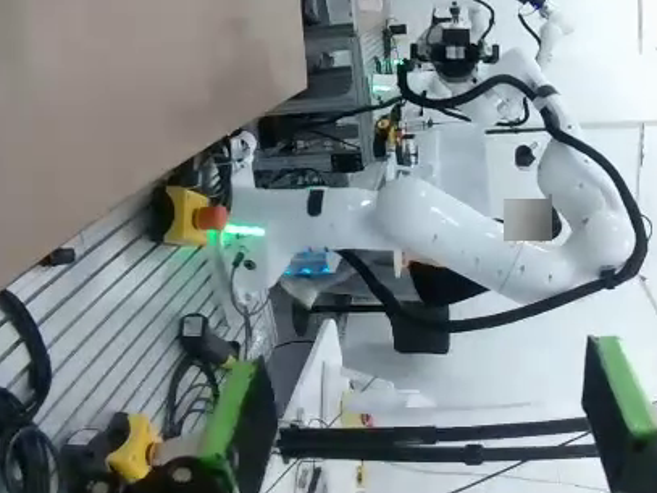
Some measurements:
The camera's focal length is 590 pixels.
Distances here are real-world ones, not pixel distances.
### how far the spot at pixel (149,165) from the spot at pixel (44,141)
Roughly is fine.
~17 cm.

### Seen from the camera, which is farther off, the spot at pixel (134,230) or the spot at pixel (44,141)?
The spot at pixel (134,230).

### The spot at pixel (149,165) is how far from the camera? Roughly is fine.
~58 cm.

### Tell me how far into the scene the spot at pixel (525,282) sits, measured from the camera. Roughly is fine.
~92 cm.

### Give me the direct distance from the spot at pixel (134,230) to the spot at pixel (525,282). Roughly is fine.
~61 cm.

